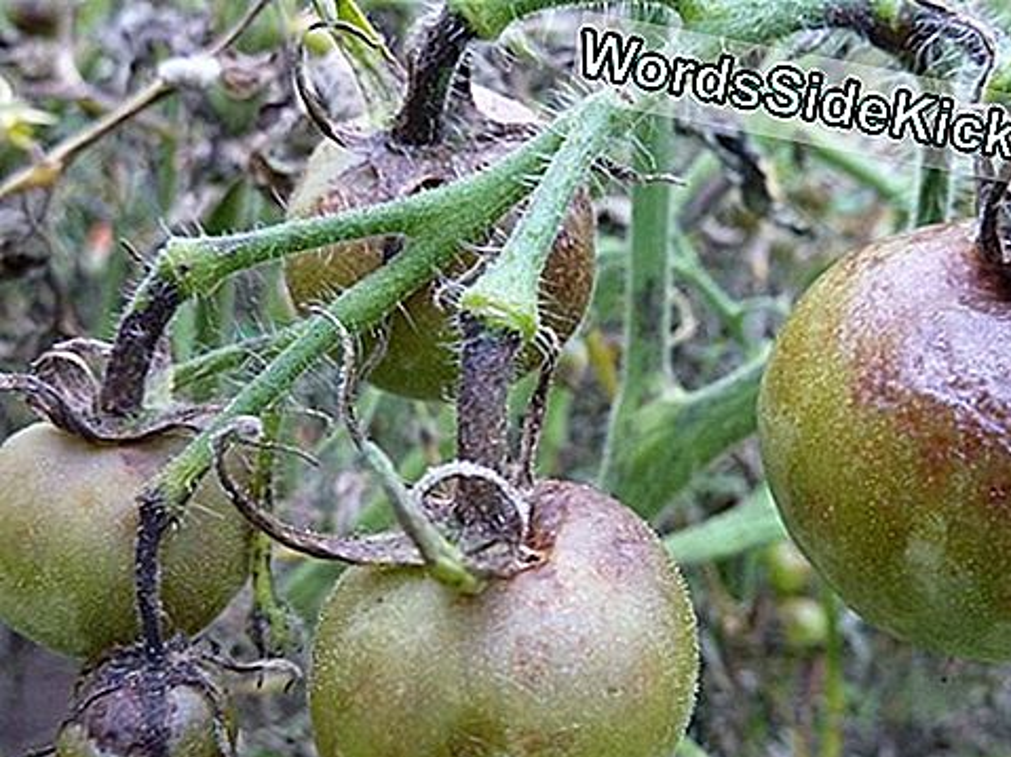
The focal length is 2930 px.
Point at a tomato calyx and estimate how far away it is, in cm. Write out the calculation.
Position in the image: (402, 549)
Endpoints: (224, 490), (528, 532)
Size in the image = √((528 − 224)² + (532 − 490)²) = 307 px
True size ≈ 3.7 cm
Distance from the camera = focal length × true size ÷ size in the image = 2930 × 3.7 ÷ 307 = 35.3 cm
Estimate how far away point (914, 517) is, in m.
0.364
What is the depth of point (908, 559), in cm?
36.7
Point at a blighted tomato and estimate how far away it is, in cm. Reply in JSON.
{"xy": [509, 690], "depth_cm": 35.1}
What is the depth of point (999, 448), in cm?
36.0
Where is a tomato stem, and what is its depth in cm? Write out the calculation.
Position in the image: (368, 294)
Endpoints: (157, 479), (579, 108)
Size in the image = √((579 − 157)² + (479 − 108)²) = 562 px
True size ≈ 7.2 cm
Distance from the camera = focal length × true size ÷ size in the image = 2930 × 7.2 ÷ 562 = 37.5 cm
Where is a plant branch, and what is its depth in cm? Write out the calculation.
Position in the image: (279, 243)
Endpoints: (115, 340), (579, 112)
Size in the image = √((579 − 115)² + (340 − 112)²) = 517 px
True size ≈ 6.6 cm
Distance from the camera = focal length × true size ÷ size in the image = 2930 × 6.6 ÷ 517 = 37.4 cm
